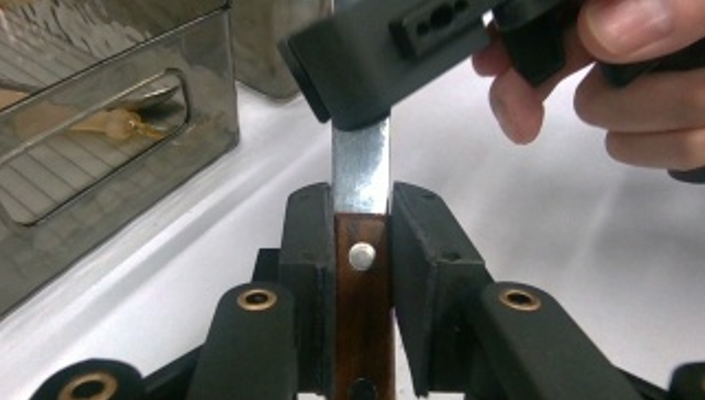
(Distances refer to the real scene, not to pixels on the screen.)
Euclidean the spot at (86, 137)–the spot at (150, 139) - 3.4 centimeters
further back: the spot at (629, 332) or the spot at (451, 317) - The spot at (629, 332)
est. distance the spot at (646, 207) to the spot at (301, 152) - 17.7 centimeters
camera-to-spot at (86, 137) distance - 23.9 centimeters
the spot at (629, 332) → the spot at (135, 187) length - 21.3 centimeters
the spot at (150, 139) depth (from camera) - 24.1 centimeters
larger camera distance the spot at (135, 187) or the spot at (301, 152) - The spot at (301, 152)
